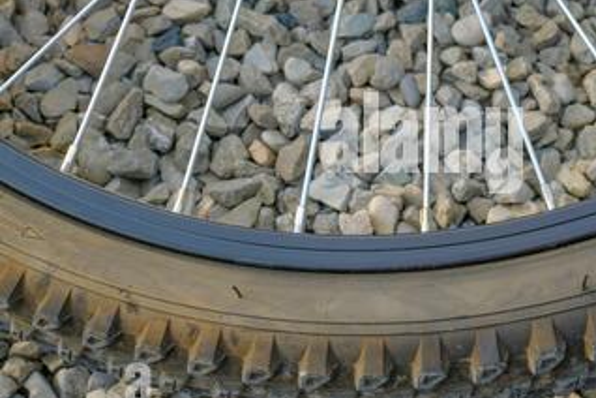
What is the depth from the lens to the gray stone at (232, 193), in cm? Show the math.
Edge pixels: (204, 192), (261, 185)
True size across the view: about 2.6 cm
Size in pixels = sqrt((261 - 204)^2 + (192 - 185)^2) = 57 px
Focal length: about 2020 px
Depth = focal length * true size / size in pixels = 2020 * 2.6 / 57 = 92.1 cm
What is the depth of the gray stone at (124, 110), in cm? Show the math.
Edge pixels: (141, 89), (113, 137)
True size across the view: about 2.6 cm
Size in pixels = sqrt((141 - 113)^2 + (137 - 89)^2) = 56 px
Depth = focal length * true size / size in pixels = 2020 * 2.6 / 56 = 93.8 cm
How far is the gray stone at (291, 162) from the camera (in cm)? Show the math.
Edge pixels: (300, 136), (292, 183)
True size across the view: about 2.2 cm
Size in pixels = sqrt((300 - 292)^2 + (183 - 136)^2) = 48 px
Depth = focal length * true size / size in pixels = 2020 * 2.2 / 48 = 92.6 cm
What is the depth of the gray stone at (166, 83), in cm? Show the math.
Edge pixels: (143, 76), (188, 92)
True size across the view: about 2.2 cm
Size in pixels = sqrt((188 - 143)^2 + (92 - 76)^2) = 48 px
Depth = focal length * true size / size in pixels = 2020 * 2.2 / 48 = 92.6 cm
